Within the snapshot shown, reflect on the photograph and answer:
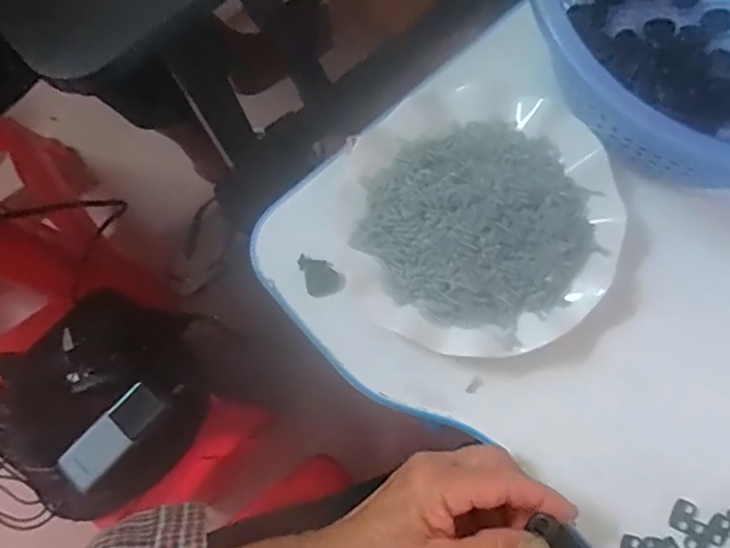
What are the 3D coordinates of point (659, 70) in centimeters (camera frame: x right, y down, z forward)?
(20.9, -14.4, 42.5)

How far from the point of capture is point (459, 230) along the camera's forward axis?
381mm

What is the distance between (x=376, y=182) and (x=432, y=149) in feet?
0.151

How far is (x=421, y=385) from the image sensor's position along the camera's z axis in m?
0.388

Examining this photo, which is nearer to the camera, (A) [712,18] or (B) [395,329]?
(B) [395,329]

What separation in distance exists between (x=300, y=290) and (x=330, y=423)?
2.158 ft

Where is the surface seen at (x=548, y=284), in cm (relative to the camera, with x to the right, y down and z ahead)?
(11.6, 0.6, 37.7)

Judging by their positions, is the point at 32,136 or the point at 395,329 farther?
the point at 32,136

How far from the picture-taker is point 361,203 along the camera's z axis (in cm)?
40.7

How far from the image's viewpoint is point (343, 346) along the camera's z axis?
1.306 ft

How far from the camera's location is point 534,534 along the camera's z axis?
1.060ft

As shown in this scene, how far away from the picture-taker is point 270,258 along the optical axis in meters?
0.423

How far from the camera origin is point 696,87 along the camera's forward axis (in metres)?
0.418

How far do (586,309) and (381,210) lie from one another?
146 millimetres

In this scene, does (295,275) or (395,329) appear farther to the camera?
(295,275)

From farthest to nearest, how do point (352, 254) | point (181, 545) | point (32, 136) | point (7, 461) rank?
point (32, 136), point (7, 461), point (352, 254), point (181, 545)

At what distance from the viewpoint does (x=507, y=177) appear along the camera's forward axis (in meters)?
0.385

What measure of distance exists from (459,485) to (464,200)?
0.572ft

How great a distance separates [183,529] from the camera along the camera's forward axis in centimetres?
36.1

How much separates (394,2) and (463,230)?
0.327 m

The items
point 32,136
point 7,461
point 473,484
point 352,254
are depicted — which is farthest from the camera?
point 32,136

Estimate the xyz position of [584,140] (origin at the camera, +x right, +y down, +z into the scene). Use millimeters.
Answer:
(150, -91, 409)

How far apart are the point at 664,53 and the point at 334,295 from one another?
0.293 m
